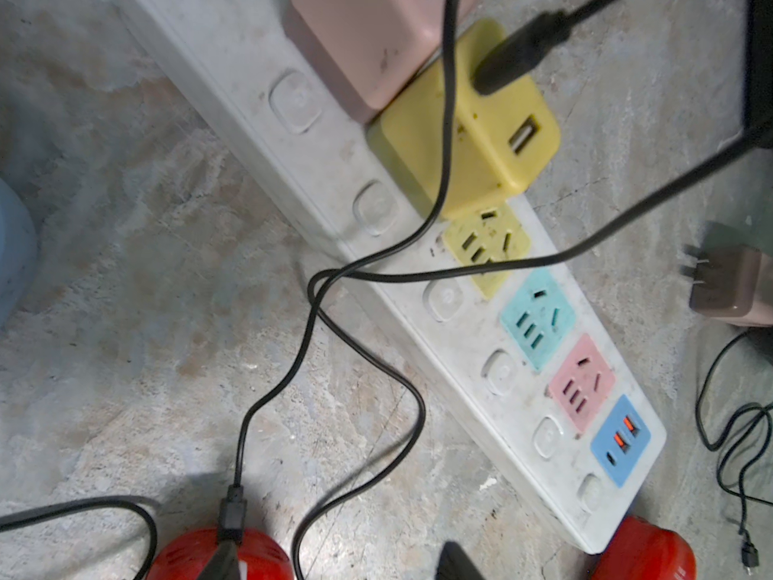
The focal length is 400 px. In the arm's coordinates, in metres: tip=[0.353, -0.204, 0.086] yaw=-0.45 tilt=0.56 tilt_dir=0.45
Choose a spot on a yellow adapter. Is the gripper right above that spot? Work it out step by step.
Yellow adapter: pixel (505, 144)
Going straight down, the gripper lands at: (272, 453)
Error right in the image: about 0.048 m
Error up in the image: about 0.096 m
Image right, in the arm's axes = (cos(yaw), sin(yaw)) = (cos(-0.45), sin(-0.45)) = (0.900, -0.435)
Image up, in the arm's axes = (-sin(yaw), cos(yaw)) = (0.435, 0.900)
Move = error right * image right + error up * image up = 0.048 * (0.900, -0.435) + 0.096 * (0.435, 0.900) = (0.085, 0.066) m
Target = tip + move = (0.353, -0.204) + (0.085, 0.066) = (0.438, -0.138) m
Distance to move = sqrt(0.085^2 + 0.066^2) = 0.108 m
Lined up (within 0.02 m)? 0.108 >= 0.02, so no
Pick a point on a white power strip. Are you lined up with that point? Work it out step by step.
White power strip: pixel (201, 16)
Going straight down, the gripper lands at: (272, 453)
Error right in the image: about -0.027 m
Error up in the image: about 0.137 m
Image right, in the arm's axes = (cos(yaw), sin(yaw)) = (cos(-0.45), sin(-0.45)) = (0.900, -0.435)
Image up, in the arm's axes = (-sin(yaw), cos(yaw)) = (0.435, 0.900)
Move = error right * image right + error up * image up = -0.027 * (0.900, -0.435) + 0.137 * (0.435, 0.900) = (0.035, 0.135) m
Target = tip + move = (0.353, -0.204) + (0.035, 0.135) = (0.388, -0.069) m
Distance to move = sqrt(0.035^2 + 0.135^2) = 0.139 m
Lined up (within 0.02 m)? 0.139 >= 0.02, so no
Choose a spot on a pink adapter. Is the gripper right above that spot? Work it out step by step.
Pink adapter: pixel (363, 16)
Going straight down, the gripper lands at: (272, 453)
Error right in the image: about 0.010 m
Error up in the image: about 0.124 m
Image right, in the arm's axes = (cos(yaw), sin(yaw)) = (cos(-0.45), sin(-0.45)) = (0.900, -0.435)
Image up, in the arm's axes = (-sin(yaw), cos(yaw)) = (0.435, 0.900)
Move = error right * image right + error up * image up = 0.010 * (0.900, -0.435) + 0.124 * (0.435, 0.900) = (0.063, 0.107) m
Target = tip + move = (0.353, -0.204) + (0.063, 0.107) = (0.416, -0.097) m
Distance to move = sqrt(0.063^2 + 0.107^2) = 0.124 m
Lined up (within 0.02 m)? 0.124 >= 0.02, so no
